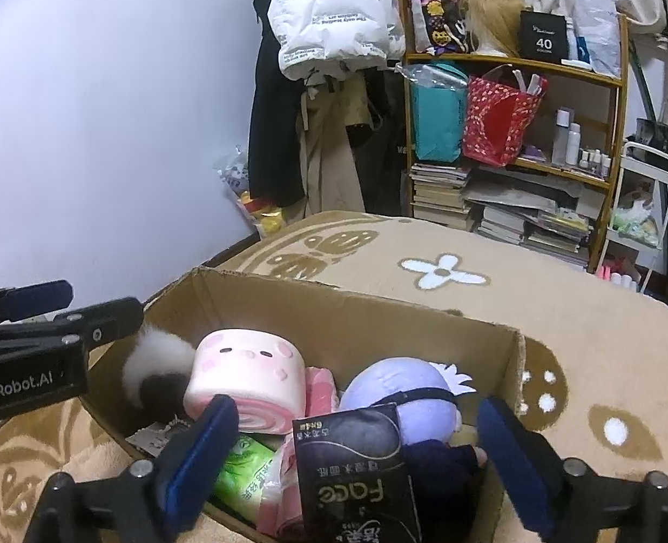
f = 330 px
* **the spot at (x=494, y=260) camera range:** 42.4 centimeters
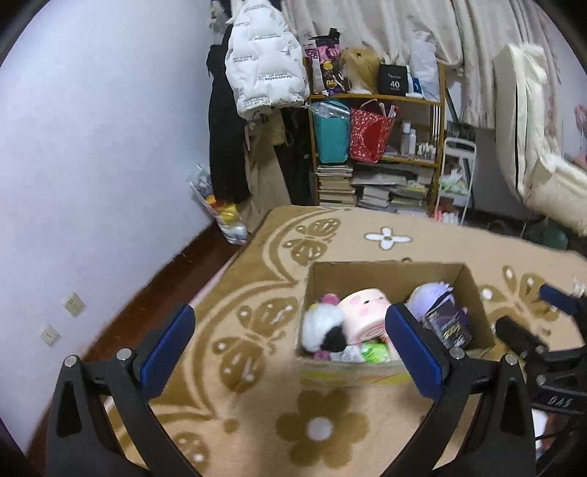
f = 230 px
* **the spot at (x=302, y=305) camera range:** 25.5 centimeters
